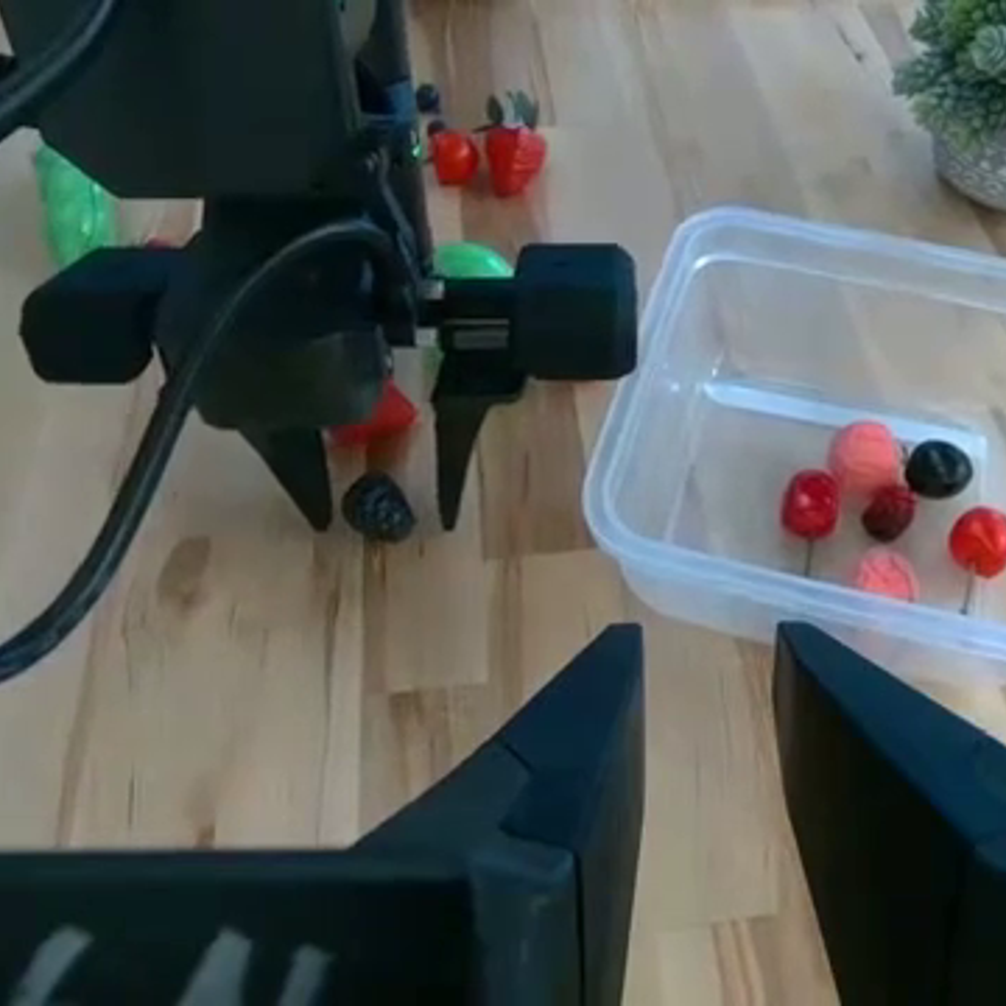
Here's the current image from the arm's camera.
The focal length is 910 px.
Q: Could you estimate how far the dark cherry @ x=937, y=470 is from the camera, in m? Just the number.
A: 0.353
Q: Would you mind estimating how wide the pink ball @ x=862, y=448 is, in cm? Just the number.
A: 2.8
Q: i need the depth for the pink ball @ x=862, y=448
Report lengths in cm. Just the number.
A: 35.7
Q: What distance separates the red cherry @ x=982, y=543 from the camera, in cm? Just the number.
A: 33.7
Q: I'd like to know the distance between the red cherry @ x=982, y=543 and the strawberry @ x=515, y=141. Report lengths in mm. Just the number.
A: 289
